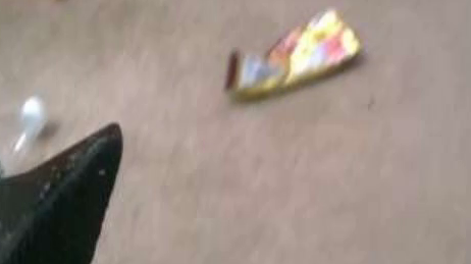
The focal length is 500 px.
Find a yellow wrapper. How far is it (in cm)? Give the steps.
Pixel: (319, 48)
Endpoints: (226, 88), (352, 31)
Apparent span = sqrt((352 - 226)**2 + (88 - 31)**2) = 138 px
Physical span ~ 21.7 cm
Depth = focal length * physical span / apparent span = 500 * 21.7 / 138 = 78.6 cm
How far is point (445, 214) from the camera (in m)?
0.576
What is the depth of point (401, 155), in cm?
64.3
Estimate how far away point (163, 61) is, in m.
0.788
